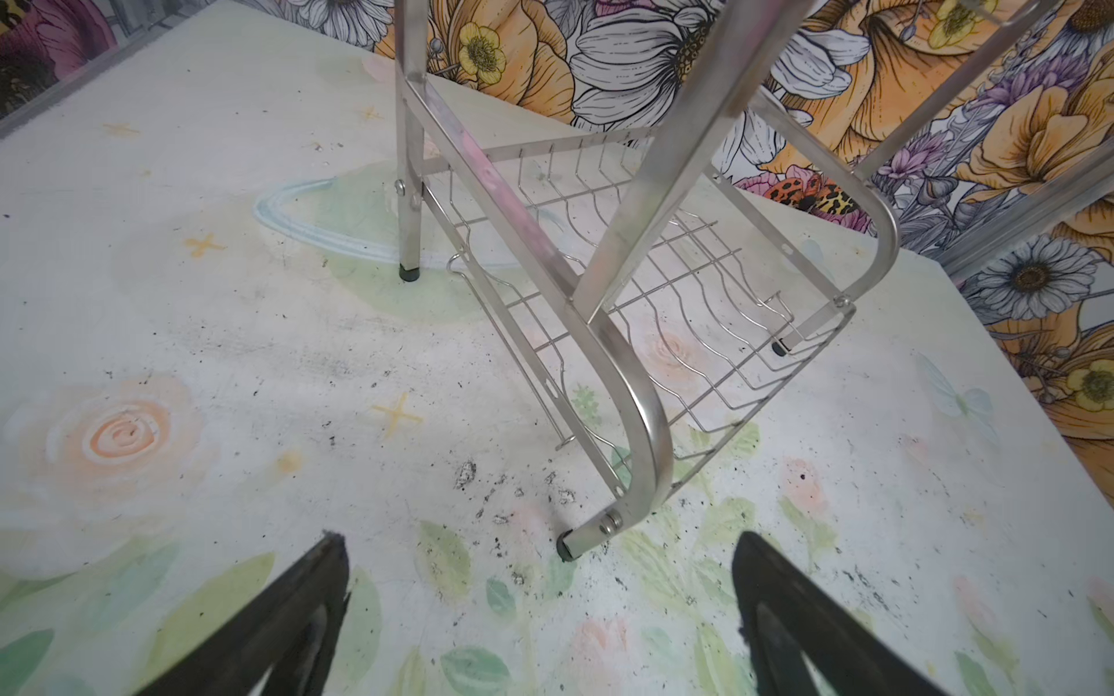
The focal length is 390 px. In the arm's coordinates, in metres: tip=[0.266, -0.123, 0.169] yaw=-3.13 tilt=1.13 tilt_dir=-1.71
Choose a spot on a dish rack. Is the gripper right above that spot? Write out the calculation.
Dish rack: pixel (632, 223)
Spot straight below the gripper: (453, 611)
Offset right in the image ~ 0.018 m
Offset up in the image ~ 0.079 m
Image right, in the arm's axes = (cos(yaw), sin(yaw)) = (cos(-3.13), sin(-3.13)) = (-1.000, -0.012)
Image up, in the arm's axes = (-sin(yaw), cos(yaw)) = (0.012, -1.000)
Move = offset right * image right + offset up * image up = 0.018 * (-1.000, -0.012) + 0.079 * (0.012, -1.000) = (-0.017, -0.079) m
Target = tip + move = (0.266, -0.123) + (-0.017, -0.079) = (0.249, -0.202) m
Length of the move = sqrt((-0.017)**2 + (-0.079)**2) = 0.081 m
Lined up (within 0.02 m)? 0.081 >= 0.02, so no
